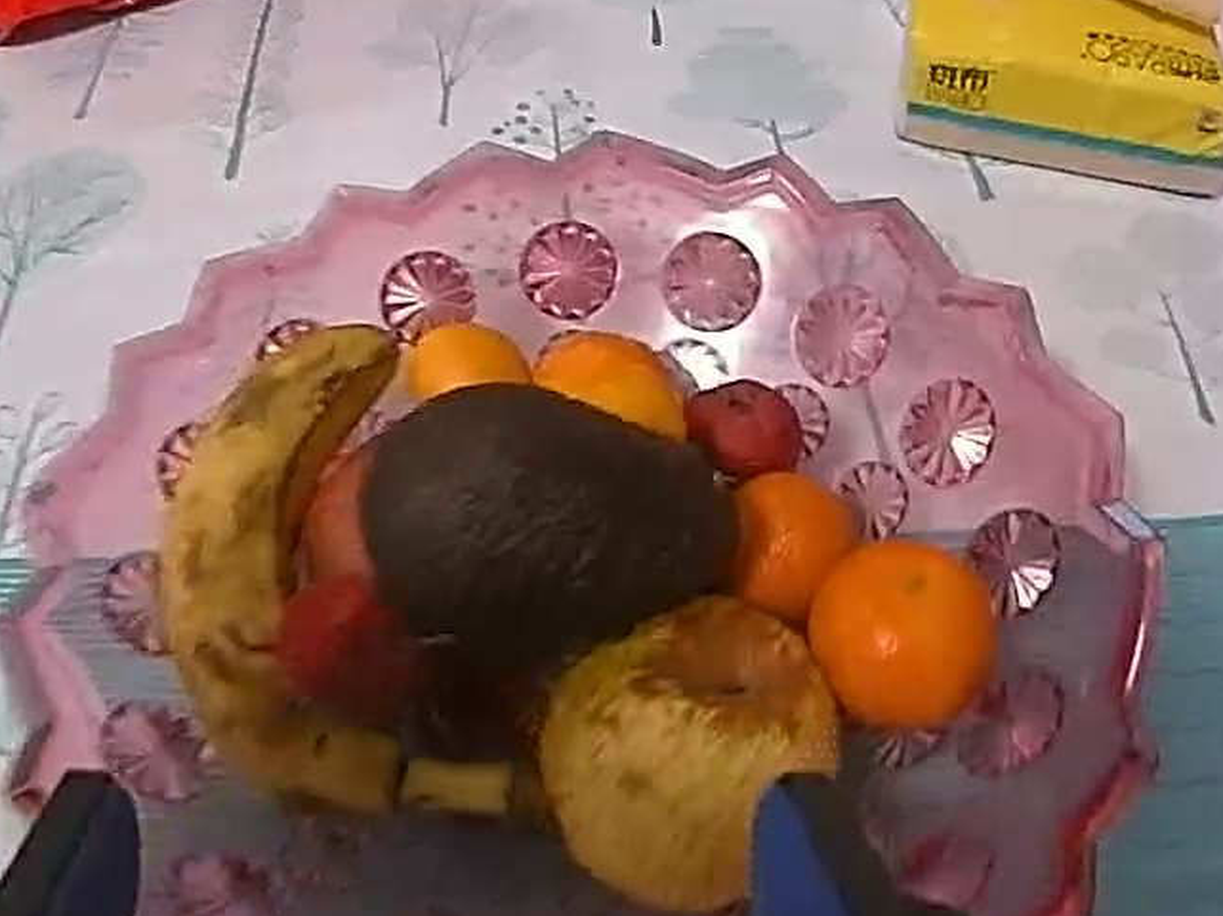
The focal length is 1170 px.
(1) The avocado is not as close as the banana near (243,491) to which side edge of the photo, right or left?
Solution: left
(2) If the two vertical halves of the frame changed places, would the banana be found to the left of the centre line?
Solution: no
(3) If a lid made to fit the avocado were put over the small red fruit near (348,655), would it be too small?
Solution: no
(4) Is it a mistake to try to cover the small red fruit near (348,655) with a cloth cut exactly to the outline of the avocado?
Solution: no
(5) Relative to the small red fruit near (348,655), is the camera's pointing error a rightward one?
Solution: yes
